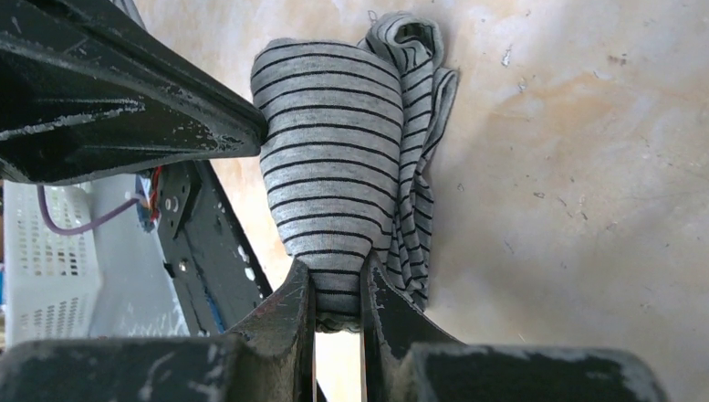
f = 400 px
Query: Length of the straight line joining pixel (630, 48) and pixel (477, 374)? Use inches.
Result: 4.4 in
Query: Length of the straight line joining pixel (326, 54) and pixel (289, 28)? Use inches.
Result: 4.0 in
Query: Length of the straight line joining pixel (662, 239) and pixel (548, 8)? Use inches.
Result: 3.0 in
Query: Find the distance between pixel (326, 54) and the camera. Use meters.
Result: 0.141 m
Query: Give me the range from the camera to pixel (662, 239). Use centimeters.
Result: 10.1 cm
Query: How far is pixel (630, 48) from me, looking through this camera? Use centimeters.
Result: 10.6 cm
